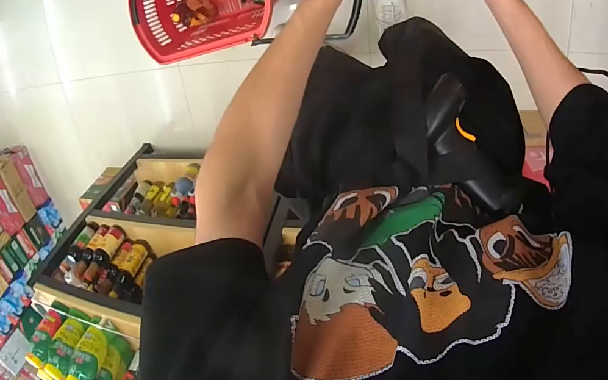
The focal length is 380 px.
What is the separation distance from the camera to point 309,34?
35.9 cm

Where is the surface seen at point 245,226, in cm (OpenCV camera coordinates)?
(-5.4, 3.4, 33.9)

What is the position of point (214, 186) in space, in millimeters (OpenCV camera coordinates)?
(-84, -2, 343)

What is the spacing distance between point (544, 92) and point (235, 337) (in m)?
0.394

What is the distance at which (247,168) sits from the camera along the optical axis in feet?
1.151

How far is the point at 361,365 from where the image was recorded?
0.726 feet

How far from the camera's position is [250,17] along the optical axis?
1.078m

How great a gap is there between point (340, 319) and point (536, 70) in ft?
1.100

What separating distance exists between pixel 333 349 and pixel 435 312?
0.073 meters

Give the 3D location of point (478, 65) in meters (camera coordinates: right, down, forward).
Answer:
(0.249, -0.174, 0.475)

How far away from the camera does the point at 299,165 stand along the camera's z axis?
512 mm

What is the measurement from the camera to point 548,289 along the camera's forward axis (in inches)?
8.76

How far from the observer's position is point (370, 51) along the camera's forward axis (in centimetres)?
121.0

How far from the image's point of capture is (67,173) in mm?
1819

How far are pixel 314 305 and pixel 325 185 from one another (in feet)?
0.709

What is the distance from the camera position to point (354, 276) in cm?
28.6

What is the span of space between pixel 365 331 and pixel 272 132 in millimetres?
207
